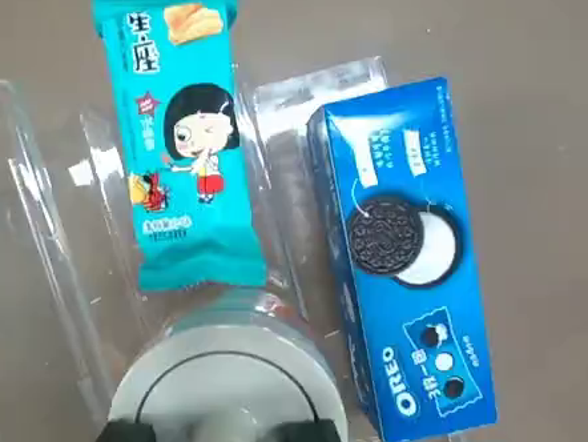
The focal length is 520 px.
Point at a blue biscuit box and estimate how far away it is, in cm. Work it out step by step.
Pixel: (385, 157)
Endpoints: (373, 93), (440, 434)
Apparent size = √((440 − 373)² + (434 − 93)²) = 348 px
Physical size ≈ 17.2 cm
Depth = focal length × physical size / apparent size = 520 × 17.2 / 348 = 25.7 cm
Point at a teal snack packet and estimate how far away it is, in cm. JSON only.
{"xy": [162, 28], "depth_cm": 19.4}
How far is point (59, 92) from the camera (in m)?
0.31
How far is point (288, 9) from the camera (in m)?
0.31
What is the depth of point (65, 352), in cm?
33.5
